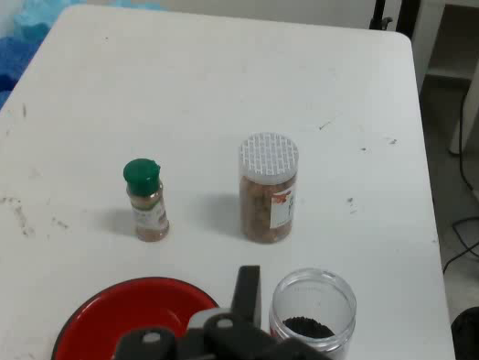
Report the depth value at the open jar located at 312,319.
Approx. 40.6 centimeters.
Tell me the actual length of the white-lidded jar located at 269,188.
Approx. 13.1 centimeters.
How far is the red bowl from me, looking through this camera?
Approx. 53.5 centimeters.
